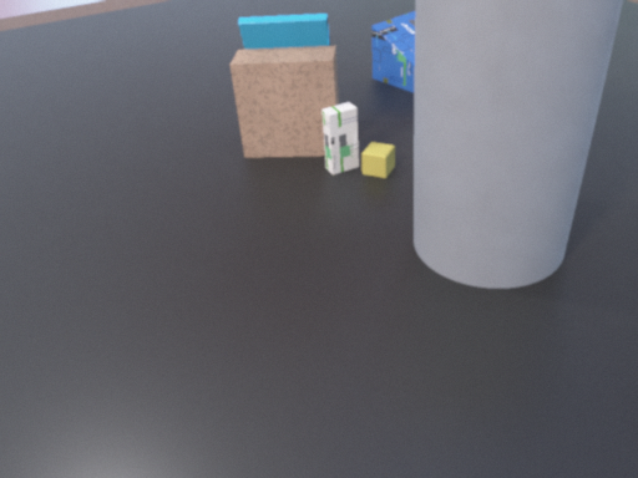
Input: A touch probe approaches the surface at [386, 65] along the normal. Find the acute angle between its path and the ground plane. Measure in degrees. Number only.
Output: 0
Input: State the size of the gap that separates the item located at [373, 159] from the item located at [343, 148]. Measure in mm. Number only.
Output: 8
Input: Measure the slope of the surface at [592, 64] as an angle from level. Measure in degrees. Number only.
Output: 89
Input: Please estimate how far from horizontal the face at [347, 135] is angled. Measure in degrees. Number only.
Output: 90
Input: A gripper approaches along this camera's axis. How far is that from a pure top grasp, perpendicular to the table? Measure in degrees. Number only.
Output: 54
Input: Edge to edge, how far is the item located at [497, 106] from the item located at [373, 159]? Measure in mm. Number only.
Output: 65
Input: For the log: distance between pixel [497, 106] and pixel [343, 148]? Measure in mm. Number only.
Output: 220
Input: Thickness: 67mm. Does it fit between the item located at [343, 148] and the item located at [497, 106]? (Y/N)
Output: Y
